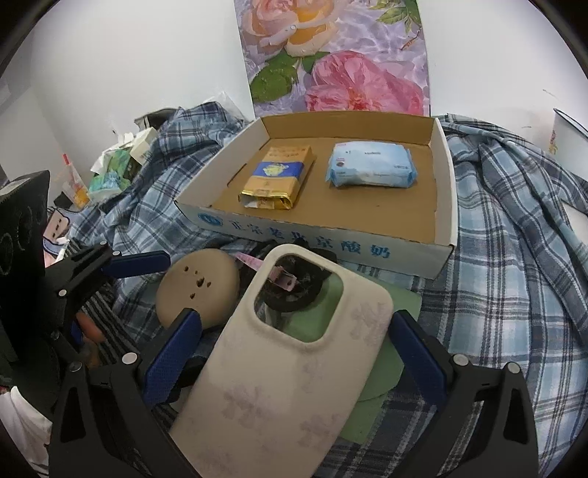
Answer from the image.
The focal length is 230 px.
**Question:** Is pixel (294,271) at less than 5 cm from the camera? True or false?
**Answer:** false

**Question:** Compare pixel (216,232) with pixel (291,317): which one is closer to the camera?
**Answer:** pixel (291,317)

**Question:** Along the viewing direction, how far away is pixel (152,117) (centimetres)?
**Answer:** ~46.3 cm

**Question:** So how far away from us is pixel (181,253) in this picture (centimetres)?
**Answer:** ~20.0 cm

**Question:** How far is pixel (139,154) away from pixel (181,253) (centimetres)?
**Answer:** ~35.7 cm

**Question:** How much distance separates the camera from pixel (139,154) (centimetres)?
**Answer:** ~38.0 cm

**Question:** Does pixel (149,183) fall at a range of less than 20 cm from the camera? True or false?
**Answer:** false

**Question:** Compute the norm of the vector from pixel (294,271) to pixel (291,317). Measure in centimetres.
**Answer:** ~2.6 cm

